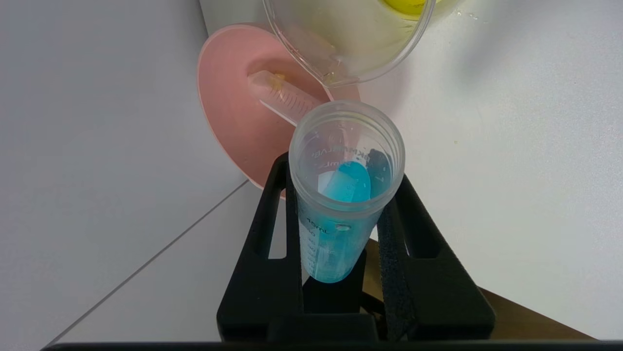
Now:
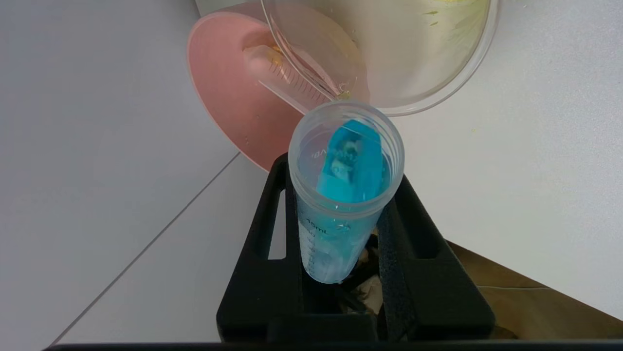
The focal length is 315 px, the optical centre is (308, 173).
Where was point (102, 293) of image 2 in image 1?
[83, 317]
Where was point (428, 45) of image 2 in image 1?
[409, 65]
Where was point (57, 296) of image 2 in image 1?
[36, 310]
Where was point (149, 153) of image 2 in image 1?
[152, 172]
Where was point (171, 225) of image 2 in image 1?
[164, 252]
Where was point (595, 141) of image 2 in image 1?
[566, 145]
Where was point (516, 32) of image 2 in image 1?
[482, 47]
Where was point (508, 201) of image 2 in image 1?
[498, 218]
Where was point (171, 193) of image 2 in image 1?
[168, 217]
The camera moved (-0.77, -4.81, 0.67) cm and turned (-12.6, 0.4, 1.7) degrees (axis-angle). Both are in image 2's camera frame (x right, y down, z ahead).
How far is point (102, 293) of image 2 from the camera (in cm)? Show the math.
In image 1: (83, 317)
Lens distortion: small
Corrected for the turn = (83, 317) rotated by (12.6, -0.4, -1.7) degrees = (99, 246)
Disparity in y = 246 − 293 = -47 px
Pixels from centre = 246 − 173 = 73 px
Depth = (focal length × move down − pixels from centre × move ahead) ÷ disparity = (315 × (-4.81) − 73 × 0.67) ÷ (-47) = (-1515.15 − 48.91) ÷ (-47) = -1564.06 ÷ (-47) = 33.3 cm
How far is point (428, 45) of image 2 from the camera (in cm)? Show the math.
In image 1: (409, 65)
Lens distortion: small
Corrected for the turn = (409, 65) rotated by (12.6, -0.4, -1.7) degrees = (413, -23)
Disparity in y = -23 − 45 = -68 px
Pixels from centre = -23 − 173 = -196 px
Depth = (focal length × move down − pixels from centre × move ahead) ÷ disparity = (315 × (-4.81) − (-196) × 0.67) ÷ (-68) = (-1515.15 − (-131.32)) ÷ (-68) = -1383.83 ÷ (-68) = 20.4 cm
